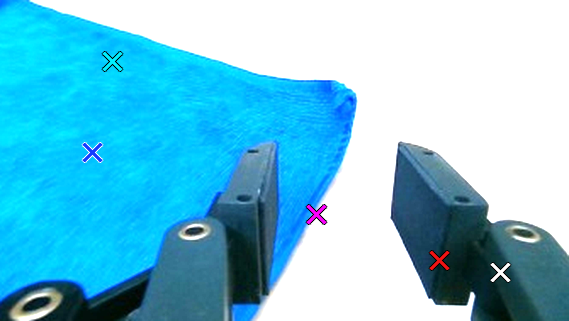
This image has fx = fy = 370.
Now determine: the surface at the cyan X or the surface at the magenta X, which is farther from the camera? The surface at the cyan X
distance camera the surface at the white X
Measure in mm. About 59 mm
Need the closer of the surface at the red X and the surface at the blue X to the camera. The surface at the red X
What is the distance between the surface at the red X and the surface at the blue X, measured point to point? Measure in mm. About 151 mm
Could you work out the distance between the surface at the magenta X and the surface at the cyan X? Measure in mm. About 150 mm
